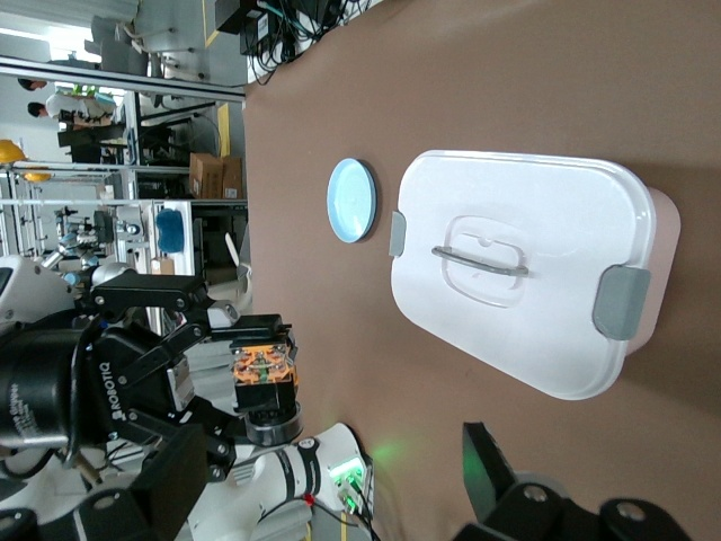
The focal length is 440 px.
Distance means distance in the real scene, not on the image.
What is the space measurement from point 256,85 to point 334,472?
1182mm

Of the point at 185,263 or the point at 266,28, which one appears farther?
the point at 185,263

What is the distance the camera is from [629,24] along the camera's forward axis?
48.9cm

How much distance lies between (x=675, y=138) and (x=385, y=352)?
63.9cm

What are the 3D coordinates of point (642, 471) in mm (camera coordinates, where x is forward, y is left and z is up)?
(521, -338, -241)

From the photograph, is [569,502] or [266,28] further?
[266,28]

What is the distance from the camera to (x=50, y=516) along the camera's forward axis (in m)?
0.31

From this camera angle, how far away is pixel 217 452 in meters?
0.28

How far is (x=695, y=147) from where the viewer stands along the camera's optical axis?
44.9 cm

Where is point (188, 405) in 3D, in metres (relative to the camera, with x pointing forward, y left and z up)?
(0.279, 0.112, -0.085)

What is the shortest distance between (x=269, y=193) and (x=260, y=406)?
1214 millimetres

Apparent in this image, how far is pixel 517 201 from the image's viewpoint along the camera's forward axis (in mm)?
455

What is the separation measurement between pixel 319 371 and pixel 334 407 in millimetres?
108

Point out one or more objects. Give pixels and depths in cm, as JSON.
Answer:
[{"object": "switch", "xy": [264, 378], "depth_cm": 24.7}]

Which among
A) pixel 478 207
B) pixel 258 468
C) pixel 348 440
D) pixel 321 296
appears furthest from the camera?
pixel 321 296

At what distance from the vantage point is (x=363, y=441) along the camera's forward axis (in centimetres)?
104.9

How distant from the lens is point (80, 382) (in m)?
0.25

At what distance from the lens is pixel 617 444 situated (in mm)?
543
